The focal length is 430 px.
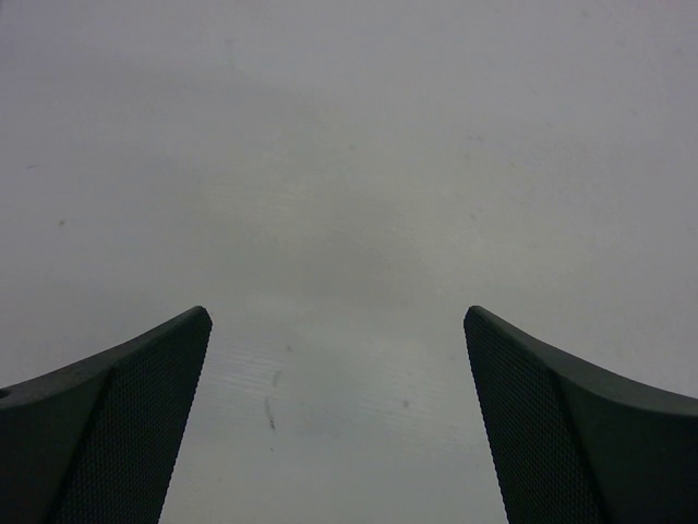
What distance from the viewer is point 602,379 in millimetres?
85

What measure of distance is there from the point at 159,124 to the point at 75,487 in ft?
0.975

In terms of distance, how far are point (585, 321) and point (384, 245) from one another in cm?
15.8

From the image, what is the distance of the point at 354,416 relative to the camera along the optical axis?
307 millimetres

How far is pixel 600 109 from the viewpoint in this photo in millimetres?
320

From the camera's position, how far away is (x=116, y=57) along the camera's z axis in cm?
32.1

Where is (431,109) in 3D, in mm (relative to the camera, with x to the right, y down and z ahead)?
(57, -117, 319)

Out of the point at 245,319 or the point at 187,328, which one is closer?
the point at 187,328

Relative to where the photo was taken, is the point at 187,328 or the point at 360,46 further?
the point at 360,46

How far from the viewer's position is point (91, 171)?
0.316 meters

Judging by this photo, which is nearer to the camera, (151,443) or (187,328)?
(151,443)

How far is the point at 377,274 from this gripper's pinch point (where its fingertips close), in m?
0.167

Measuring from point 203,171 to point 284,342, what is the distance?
14.0 cm

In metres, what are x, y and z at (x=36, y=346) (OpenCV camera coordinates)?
(-0.235, 0.060, 0.309)

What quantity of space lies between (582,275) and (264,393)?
25.0cm

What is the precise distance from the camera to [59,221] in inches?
12.36

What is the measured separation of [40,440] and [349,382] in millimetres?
250

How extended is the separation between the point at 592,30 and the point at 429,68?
0.130 m

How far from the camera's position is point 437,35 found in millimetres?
323

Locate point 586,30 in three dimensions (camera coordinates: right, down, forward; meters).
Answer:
(0.177, -0.181, 0.323)

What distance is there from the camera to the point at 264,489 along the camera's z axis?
304mm

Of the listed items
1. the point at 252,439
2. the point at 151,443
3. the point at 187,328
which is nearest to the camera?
the point at 151,443

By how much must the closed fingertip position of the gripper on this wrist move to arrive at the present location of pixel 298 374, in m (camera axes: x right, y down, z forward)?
(-0.034, 0.055, 0.160)

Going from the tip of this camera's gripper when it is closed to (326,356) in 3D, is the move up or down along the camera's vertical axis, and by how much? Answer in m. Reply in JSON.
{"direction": "down", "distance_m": 0.042}

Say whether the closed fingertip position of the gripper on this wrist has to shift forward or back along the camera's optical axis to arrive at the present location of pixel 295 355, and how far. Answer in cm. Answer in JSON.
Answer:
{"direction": "forward", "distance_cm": 16.1}

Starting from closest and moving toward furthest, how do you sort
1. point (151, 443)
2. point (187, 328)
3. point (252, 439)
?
point (151, 443)
point (187, 328)
point (252, 439)

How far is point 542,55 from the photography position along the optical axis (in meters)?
0.322
